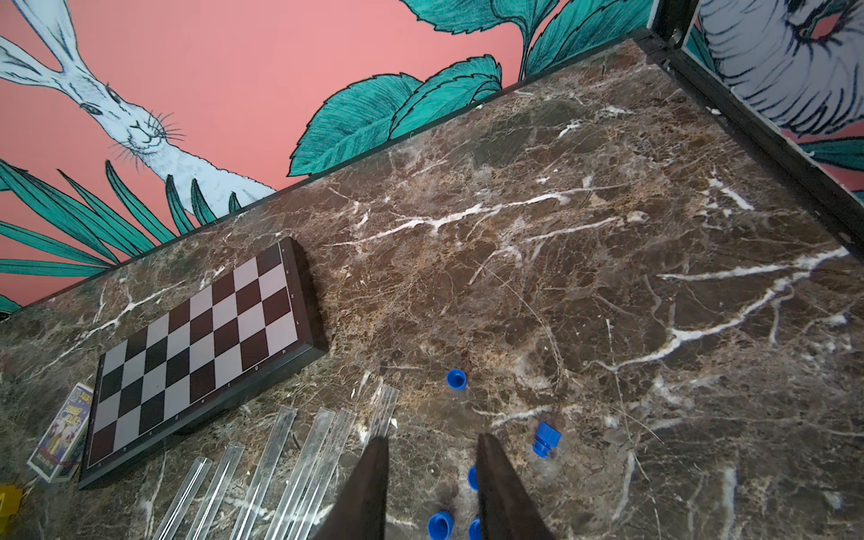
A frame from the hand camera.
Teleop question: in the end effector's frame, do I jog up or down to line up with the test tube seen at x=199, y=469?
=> In gripper coordinates, the vertical direction toward the test tube seen at x=199, y=469 is down.
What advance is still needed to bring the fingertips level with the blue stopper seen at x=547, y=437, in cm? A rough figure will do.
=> Only counting the approach direction, the blue stopper seen at x=547, y=437 is forward of the fingertip plane by 8cm.
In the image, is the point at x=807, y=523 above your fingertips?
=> No.
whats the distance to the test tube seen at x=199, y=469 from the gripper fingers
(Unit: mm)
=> Measured at the fingertips, my distance to the test tube seen at x=199, y=469 is 335mm.
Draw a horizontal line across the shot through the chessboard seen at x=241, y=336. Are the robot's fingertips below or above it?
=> In the shot, the robot's fingertips are below the chessboard seen at x=241, y=336.
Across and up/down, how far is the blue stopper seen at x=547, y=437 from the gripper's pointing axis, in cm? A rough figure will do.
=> The alignment correction needed for the blue stopper seen at x=547, y=437 in the end effector's frame is 8cm to the right and 10cm down.
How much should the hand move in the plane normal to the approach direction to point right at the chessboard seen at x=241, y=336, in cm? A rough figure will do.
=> The sideways and vertical offset from the gripper's axis to the chessboard seen at x=241, y=336 is 20cm to the left and 11cm down.
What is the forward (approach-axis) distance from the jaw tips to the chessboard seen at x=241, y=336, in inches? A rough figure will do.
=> The approach-axis offset between the TCP and the chessboard seen at x=241, y=336 is 8in.
